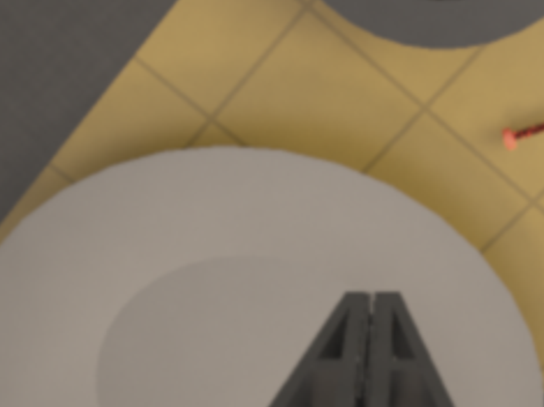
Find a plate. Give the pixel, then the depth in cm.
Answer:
[204,331], 29.2 cm

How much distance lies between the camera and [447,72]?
0.234 m

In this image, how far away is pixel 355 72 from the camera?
0.790 ft

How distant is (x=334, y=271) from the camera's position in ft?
0.885

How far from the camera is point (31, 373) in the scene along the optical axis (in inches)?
12.01

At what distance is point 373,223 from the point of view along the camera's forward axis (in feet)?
0.815

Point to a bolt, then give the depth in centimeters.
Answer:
[531,130], 23.2 centimeters

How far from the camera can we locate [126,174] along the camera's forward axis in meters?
0.254

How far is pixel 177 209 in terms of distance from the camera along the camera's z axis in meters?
0.262
